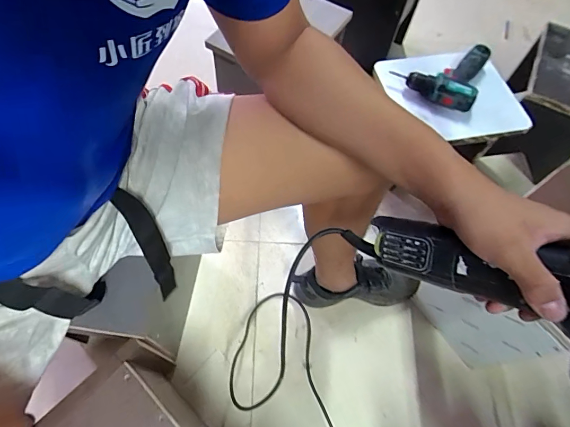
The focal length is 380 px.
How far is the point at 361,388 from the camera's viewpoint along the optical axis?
0.825 m

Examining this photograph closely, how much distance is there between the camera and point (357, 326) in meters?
0.882

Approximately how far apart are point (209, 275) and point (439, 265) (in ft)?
2.153

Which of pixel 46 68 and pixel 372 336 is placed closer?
pixel 46 68

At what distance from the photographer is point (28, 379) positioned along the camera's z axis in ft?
1.593

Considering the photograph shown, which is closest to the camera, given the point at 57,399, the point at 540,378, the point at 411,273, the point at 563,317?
the point at 563,317

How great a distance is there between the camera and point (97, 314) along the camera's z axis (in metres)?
0.554

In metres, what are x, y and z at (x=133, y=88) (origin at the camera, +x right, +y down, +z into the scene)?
(-0.119, -0.099, 0.296)

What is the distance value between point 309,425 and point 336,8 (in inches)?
37.68

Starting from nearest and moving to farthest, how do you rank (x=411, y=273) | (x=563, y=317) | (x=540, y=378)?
1. (x=563, y=317)
2. (x=411, y=273)
3. (x=540, y=378)

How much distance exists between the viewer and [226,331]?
33.45 inches

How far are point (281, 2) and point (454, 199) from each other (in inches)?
9.22

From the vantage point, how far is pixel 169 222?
489mm

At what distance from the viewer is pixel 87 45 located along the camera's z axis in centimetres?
23.0

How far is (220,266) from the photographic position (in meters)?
0.912

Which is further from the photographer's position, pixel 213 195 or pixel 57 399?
pixel 57 399

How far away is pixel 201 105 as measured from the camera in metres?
0.465

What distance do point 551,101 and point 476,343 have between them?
0.576 m

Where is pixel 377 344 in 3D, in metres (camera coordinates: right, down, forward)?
(0.213, 0.301, 0.870)

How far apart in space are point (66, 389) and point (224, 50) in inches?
31.73

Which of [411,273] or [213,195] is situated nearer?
[411,273]

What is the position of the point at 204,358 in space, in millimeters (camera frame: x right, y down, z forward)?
(-177, 319, 826)

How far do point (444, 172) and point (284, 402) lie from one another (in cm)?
65.7
